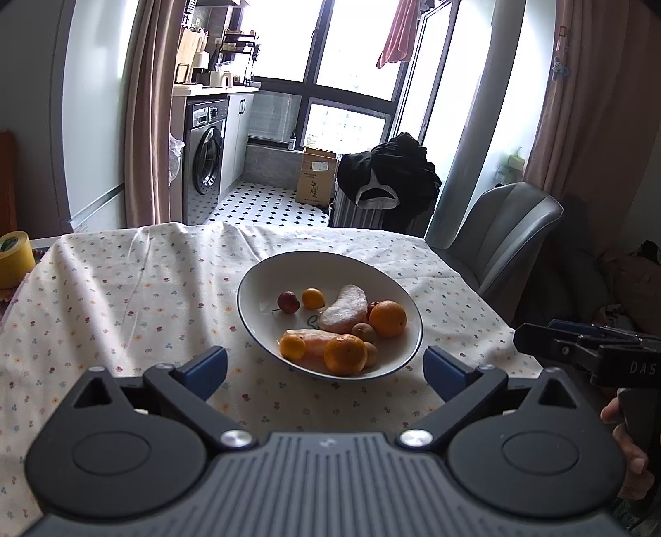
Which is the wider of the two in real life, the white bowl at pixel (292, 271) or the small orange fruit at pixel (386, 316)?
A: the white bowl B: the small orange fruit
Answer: A
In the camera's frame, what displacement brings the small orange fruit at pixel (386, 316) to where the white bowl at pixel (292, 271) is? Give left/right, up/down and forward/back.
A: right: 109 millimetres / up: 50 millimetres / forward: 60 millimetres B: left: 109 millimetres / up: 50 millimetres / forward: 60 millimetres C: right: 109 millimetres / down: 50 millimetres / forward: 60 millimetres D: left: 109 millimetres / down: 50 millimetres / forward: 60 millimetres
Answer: B
